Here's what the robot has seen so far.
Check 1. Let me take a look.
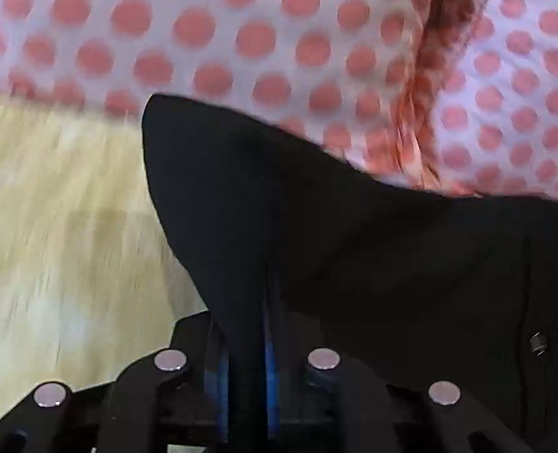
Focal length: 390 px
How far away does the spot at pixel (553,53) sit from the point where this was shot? 29.4 centimetres
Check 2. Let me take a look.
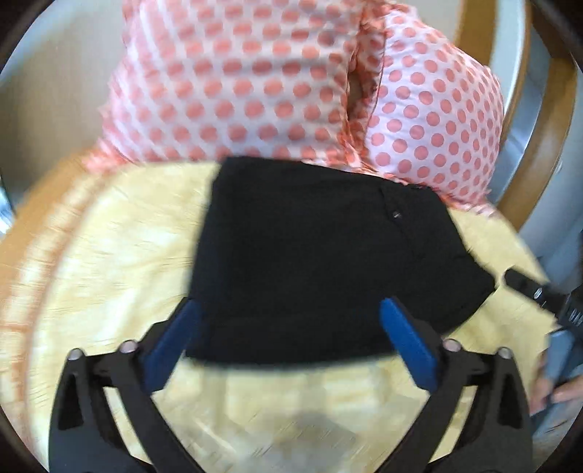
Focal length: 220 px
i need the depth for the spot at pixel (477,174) 37.2 centimetres
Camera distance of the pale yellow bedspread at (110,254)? 17.2 centimetres
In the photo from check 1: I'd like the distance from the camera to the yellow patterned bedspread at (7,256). 18.1 centimetres
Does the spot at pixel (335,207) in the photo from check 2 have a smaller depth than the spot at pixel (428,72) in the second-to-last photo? yep
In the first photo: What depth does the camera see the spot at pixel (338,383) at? 7.5 centimetres
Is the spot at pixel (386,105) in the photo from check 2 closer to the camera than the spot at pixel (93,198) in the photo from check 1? nope
